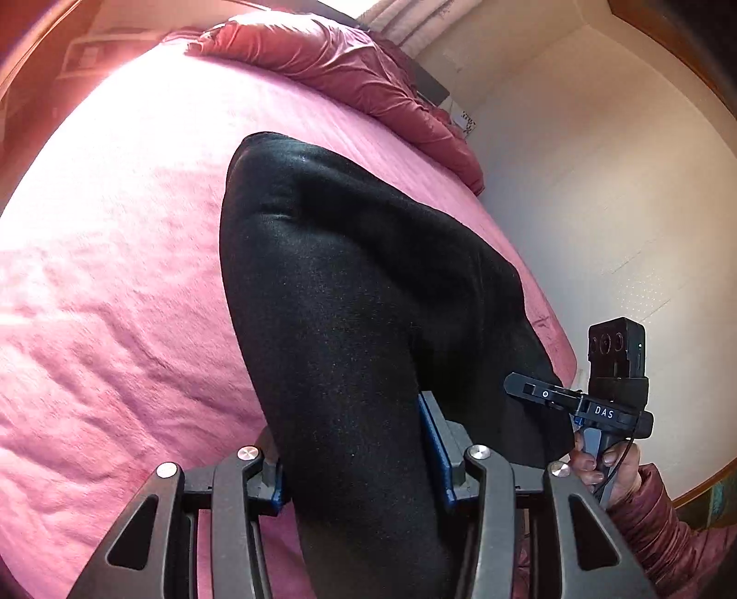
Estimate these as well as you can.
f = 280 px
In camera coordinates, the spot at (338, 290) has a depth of 101 millimeters.
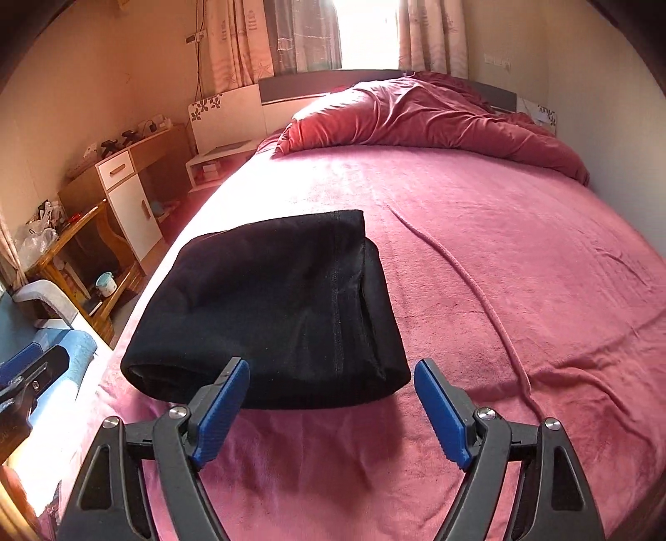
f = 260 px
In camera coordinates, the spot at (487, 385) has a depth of 192 millimeters.
